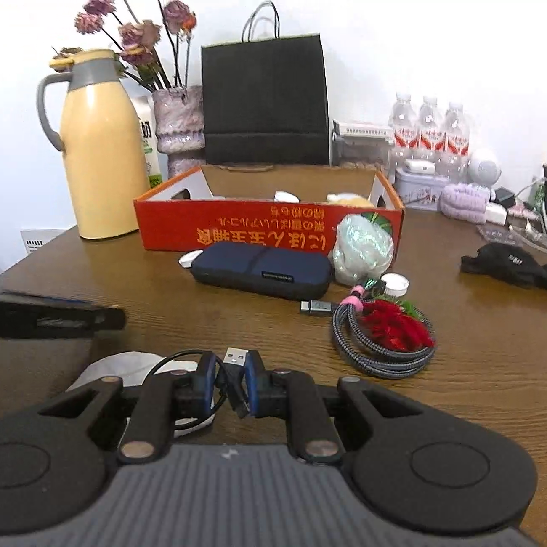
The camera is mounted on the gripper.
Wedging a spacer between the yellow thermos jug @ (102,147) and the navy pouch @ (261,269), should it be placed just left or right of the yellow thermos jug @ (102,147) in the image?
Answer:
right
Suppose the navy pouch @ (261,269) leans over sideways onto the yellow thermos jug @ (102,147). Which side of the navy pouch @ (261,269) should be propped, left or right, camera's view?
Answer:
left
